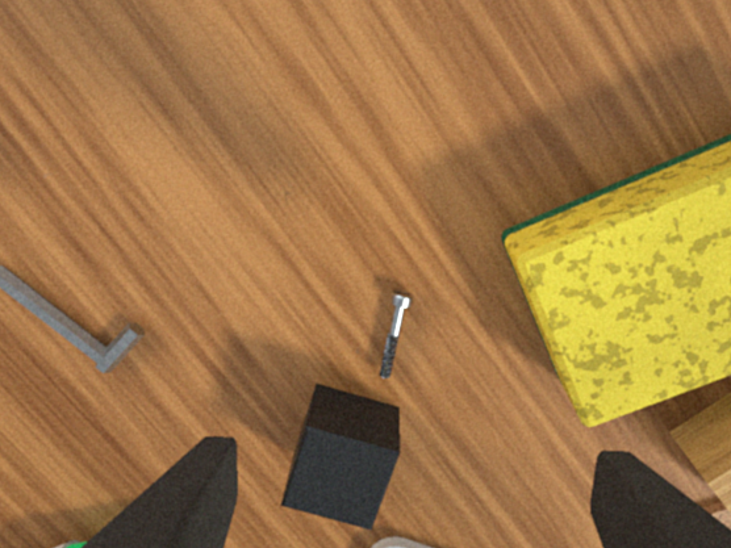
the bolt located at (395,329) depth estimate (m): 0.211
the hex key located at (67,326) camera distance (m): 0.216
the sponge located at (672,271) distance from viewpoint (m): 0.176
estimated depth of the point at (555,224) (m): 0.188
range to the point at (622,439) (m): 0.226
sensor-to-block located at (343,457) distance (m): 0.199
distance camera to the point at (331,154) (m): 0.200
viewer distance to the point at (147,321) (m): 0.219
